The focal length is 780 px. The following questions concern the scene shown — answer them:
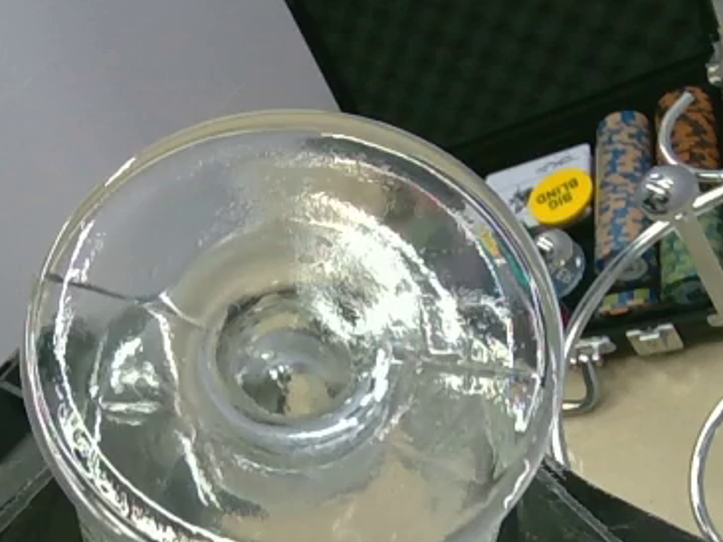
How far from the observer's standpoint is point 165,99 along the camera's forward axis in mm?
846

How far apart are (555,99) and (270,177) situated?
0.595 metres

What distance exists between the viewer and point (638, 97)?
61.9 cm

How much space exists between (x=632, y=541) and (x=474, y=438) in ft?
0.070

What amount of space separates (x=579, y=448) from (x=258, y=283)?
0.454 meters

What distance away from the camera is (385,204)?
0.105 meters

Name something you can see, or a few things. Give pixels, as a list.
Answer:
- glass (286, 355)

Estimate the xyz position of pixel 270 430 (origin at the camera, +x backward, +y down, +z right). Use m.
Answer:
(-0.095, 0.020, -0.011)

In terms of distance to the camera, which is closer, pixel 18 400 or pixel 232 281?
pixel 232 281

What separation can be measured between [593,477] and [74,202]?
611mm

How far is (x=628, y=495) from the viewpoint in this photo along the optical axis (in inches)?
18.60

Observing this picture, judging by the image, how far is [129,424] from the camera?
0.307 feet

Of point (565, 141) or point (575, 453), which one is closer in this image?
point (575, 453)

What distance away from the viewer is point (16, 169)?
0.798 metres

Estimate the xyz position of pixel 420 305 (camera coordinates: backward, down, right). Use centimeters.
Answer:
(-10.1, 0.5, 0.7)

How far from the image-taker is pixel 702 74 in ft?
1.953

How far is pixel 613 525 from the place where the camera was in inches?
3.68

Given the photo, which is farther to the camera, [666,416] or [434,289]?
[666,416]
